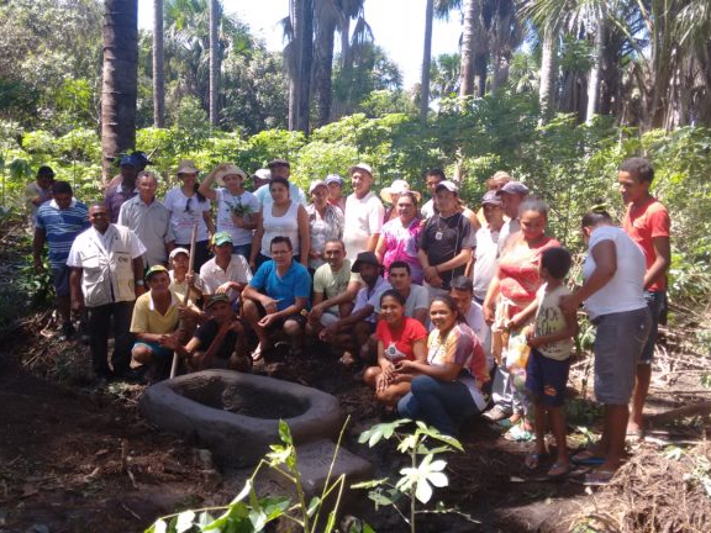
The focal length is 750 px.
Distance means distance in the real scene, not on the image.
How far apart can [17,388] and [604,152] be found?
703cm

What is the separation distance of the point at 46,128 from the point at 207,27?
1984 centimetres

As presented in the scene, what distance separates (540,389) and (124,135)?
644 centimetres

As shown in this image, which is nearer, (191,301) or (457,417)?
(457,417)

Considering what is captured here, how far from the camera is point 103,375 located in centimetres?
681

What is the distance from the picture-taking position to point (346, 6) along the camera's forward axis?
2666 centimetres

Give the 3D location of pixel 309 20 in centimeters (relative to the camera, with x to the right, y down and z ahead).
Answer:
(-135, -719, 2184)

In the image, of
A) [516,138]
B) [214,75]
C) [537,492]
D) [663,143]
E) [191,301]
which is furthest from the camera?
[214,75]

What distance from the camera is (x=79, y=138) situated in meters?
10.9

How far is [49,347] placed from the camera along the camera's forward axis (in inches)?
303

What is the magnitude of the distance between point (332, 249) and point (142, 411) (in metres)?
2.30

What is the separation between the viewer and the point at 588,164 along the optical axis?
27.6ft

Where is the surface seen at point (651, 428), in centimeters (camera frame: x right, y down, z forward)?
(214, 117, 539)

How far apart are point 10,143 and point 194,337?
593cm

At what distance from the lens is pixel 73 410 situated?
549cm

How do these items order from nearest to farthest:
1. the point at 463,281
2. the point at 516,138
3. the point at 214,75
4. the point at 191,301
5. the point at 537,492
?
the point at 537,492, the point at 463,281, the point at 191,301, the point at 516,138, the point at 214,75

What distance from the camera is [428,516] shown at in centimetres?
465

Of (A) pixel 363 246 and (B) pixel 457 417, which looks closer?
(B) pixel 457 417

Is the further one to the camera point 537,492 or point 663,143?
point 663,143

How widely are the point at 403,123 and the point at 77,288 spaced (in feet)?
13.7

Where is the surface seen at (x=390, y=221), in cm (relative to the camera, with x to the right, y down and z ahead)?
(33, -42, 702)

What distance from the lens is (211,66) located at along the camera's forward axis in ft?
78.5

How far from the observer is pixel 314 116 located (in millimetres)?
33423
